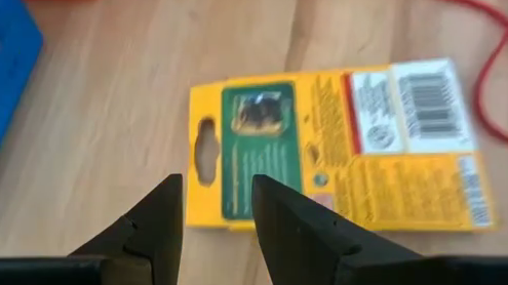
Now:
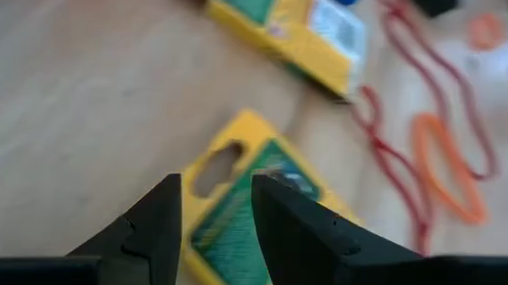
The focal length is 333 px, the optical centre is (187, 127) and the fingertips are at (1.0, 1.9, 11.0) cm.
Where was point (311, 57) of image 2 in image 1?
out of view
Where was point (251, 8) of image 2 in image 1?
out of view
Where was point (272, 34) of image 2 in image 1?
out of view
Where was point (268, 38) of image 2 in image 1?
out of view
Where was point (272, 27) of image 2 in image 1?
out of view
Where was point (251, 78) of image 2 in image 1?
[245, 0]
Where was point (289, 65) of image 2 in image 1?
out of view
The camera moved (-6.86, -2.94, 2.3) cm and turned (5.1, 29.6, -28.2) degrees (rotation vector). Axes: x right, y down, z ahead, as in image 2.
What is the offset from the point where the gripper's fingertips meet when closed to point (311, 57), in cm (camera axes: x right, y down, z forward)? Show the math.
Same point in image 1: out of view, so can't triangulate
Estimated depth ≈ 17.4 cm
Right of the camera = (x - centre x) · depth / focal length = (311 - 187) · 17.4 / 333 = 6.5 cm
Down from the camera = (y - centre y) · depth / focal length = (57 - 127) · 17.4 / 333 = -3.7 cm
Offset = (right, down, depth) - fingertips = (6.5, -3.7, 17.4) - (1.0, 1.9, 11.0) = (5.5, -5.6, 6.4) cm
Between the fingers? no
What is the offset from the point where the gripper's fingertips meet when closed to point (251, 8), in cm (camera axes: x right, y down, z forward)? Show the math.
Same point in image 1: out of view, so can't triangulate
Estimated depth ≈ 16.7 cm
Right of the camera = (x - centre x) · depth / focal length = (251 - 187) · 16.7 / 333 = 3.2 cm
Down from the camera = (y - centre y) · depth / focal length = (8 - 127) · 16.7 / 333 = -6.0 cm
Offset = (right, down, depth) - fingertips = (3.2, -6.0, 16.7) - (1.0, 1.9, 11.0) = (2.2, -7.9, 5.7) cm
Between the fingers? no
